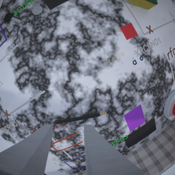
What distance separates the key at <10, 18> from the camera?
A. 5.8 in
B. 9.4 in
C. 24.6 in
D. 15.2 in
A.
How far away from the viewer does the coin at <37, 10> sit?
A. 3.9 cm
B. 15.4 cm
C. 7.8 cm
B.
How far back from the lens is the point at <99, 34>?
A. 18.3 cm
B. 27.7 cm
A.
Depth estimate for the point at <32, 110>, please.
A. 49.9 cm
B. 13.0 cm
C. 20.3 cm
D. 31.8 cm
C.
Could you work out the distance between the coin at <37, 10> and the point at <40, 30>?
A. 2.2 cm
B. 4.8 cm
B.
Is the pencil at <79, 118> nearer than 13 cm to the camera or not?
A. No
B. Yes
A.
